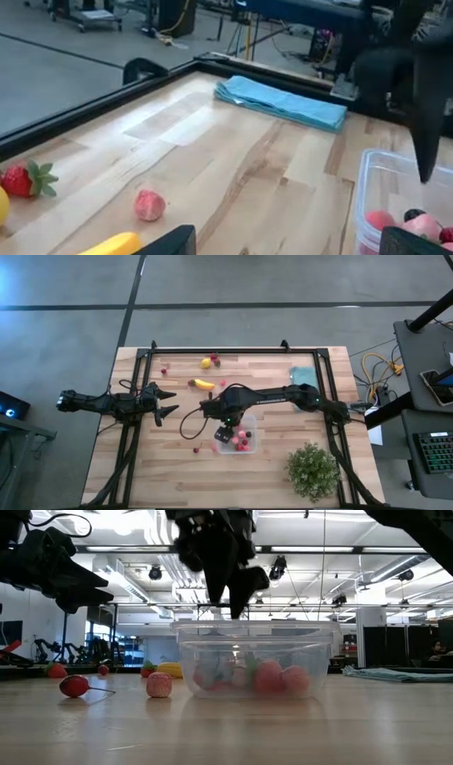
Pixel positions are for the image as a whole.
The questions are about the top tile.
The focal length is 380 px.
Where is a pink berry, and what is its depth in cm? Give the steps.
Location: (150, 204)
Opposite edges: (144, 221), (153, 191)
Span in pixels = √((153 - 144)² + (221 - 191)²) = 31 px
True span ≈ 3.0 cm
Distance = focal length × true span / span in pixels = 380 × 3.0 / 31 = 36.8 cm
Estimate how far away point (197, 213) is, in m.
0.386
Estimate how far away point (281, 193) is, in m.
0.442
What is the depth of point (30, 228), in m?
0.329
